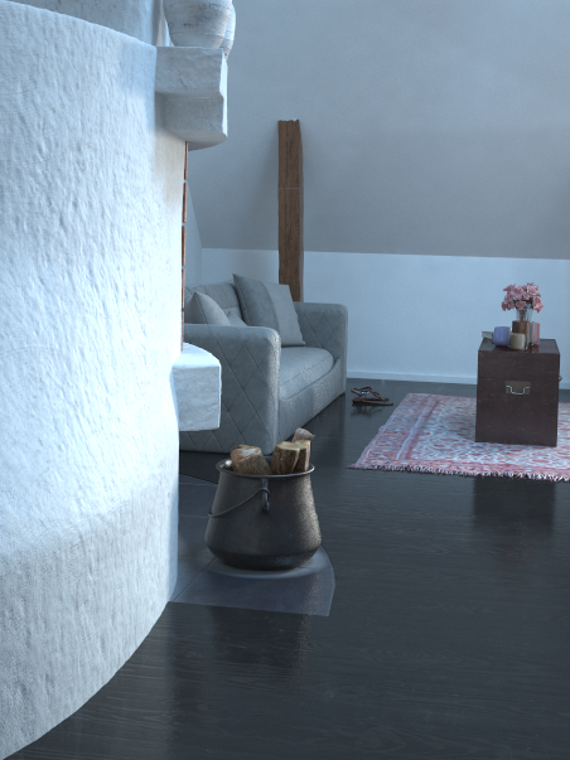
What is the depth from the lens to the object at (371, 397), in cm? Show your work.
Opposite edges: (352, 401), (392, 402)
True size parallel to the image plane ≈ 26.1 cm
Size in the image = √((392 − 352)² + (402 − 401)²) = 40 px
Focal length ≈ 1120 px
Distance = focal length × true size ÷ size in the image = 1120 × 26.1 ÷ 40 = 730.8 cm
